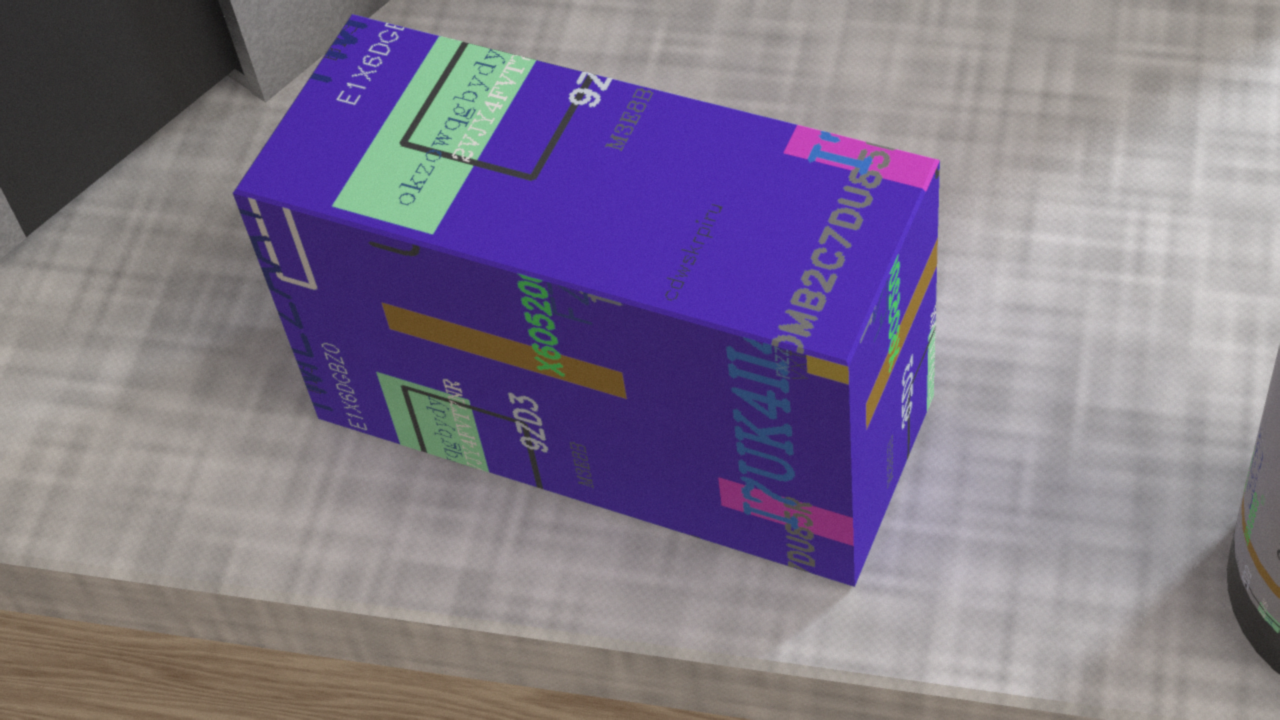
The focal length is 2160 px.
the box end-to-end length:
16.9 centimetres
